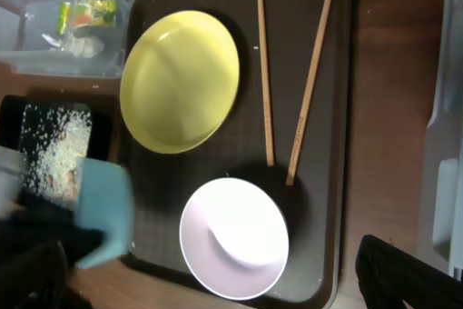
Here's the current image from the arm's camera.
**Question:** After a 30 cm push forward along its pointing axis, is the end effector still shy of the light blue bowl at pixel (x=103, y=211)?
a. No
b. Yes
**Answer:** a

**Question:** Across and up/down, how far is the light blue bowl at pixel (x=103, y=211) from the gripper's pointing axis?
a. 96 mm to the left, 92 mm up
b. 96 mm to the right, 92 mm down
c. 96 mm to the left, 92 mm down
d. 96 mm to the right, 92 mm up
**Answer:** c

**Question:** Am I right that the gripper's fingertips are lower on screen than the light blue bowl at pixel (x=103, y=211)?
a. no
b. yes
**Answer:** b

